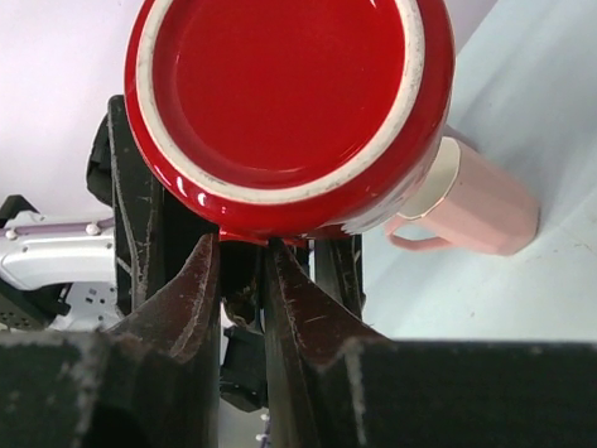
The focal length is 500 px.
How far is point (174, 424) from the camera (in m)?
0.055
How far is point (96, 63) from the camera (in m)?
0.744
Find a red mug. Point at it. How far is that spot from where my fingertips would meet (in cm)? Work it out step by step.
Where the fingertips would meet: pixel (245, 245), depth ≈ 14.9 cm
Red mug: pixel (289, 59), depth ≈ 11.0 cm
Forward = object depth - fingertip depth = 11.0 - 14.9 = -3.9 cm
Right of the fingertips ≈ 1.0 cm
Down from the fingertips ≈ -4.6 cm
Straight-line distance = sqrt(forward^2 + right^2 + down^2) = sqrt((-3.9)^2 + 1.0^2 + (-4.6)^2) = 6.1 cm
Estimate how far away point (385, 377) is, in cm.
3.3
